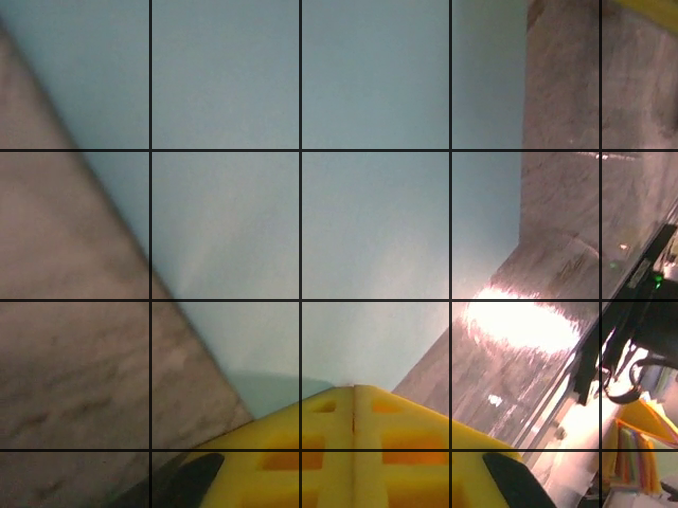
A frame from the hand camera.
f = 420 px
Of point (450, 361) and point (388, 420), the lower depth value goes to point (388, 420).
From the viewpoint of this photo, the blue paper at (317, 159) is 6.6 centimeters away.
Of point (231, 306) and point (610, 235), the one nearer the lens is point (231, 306).
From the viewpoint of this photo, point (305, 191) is 6.6 centimeters away.
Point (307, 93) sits 6.0 centimeters from the camera.
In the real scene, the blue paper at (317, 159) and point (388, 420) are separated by 4.7 centimeters, point to point.
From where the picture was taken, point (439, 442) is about 6.9 centimeters away.
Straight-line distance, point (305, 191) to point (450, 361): 8.5 centimeters.
